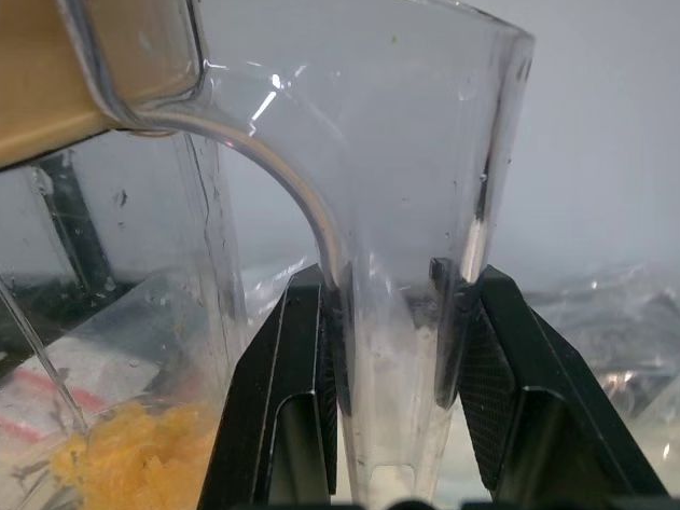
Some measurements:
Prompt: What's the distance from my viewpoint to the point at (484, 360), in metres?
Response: Around 0.070 metres

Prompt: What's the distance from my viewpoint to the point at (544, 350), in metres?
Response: Around 0.069 metres

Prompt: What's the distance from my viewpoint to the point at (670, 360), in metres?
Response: Around 0.296 metres

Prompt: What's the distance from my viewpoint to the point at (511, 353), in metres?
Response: Around 0.065 metres

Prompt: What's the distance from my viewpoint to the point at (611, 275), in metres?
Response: Around 0.422 metres

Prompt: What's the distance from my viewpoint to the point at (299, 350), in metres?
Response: Around 0.067 metres

